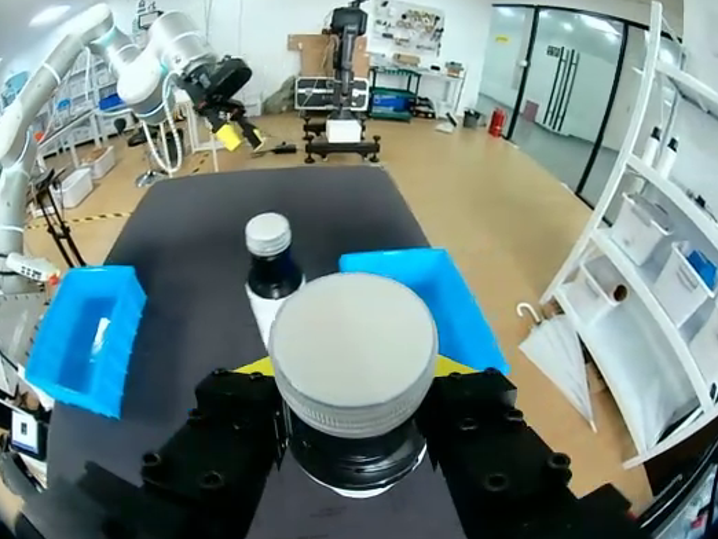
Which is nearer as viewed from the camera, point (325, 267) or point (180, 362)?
point (180, 362)

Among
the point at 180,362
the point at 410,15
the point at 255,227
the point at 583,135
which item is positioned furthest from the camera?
the point at 410,15

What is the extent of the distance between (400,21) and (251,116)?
8.565ft

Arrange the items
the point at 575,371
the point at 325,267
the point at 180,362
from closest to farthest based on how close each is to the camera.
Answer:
the point at 180,362 → the point at 325,267 → the point at 575,371

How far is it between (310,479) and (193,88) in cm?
60.3

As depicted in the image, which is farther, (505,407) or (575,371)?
(575,371)

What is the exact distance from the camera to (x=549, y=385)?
1090mm

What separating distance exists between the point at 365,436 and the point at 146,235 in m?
0.640

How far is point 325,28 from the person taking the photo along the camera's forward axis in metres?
2.951

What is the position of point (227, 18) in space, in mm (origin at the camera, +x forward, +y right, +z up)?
(2521, -1849, 3340)

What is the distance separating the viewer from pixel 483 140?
3464 millimetres

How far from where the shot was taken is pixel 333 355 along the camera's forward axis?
0.221 ft

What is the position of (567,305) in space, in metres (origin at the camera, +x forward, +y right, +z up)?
(1.256, 1.103, -0.219)

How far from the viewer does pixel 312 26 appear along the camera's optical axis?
2.904 metres

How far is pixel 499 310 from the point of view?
1454 millimetres

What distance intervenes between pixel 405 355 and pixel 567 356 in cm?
148.8

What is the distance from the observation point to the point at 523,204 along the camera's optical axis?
232.2 cm

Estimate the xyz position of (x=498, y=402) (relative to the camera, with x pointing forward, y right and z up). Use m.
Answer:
(0.074, 0.041, -0.041)

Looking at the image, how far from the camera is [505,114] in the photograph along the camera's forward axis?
355.1cm

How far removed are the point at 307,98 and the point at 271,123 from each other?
55.8 centimetres

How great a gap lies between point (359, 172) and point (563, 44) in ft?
12.526

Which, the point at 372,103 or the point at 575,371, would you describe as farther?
the point at 372,103

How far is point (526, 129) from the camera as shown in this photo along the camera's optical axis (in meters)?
3.307
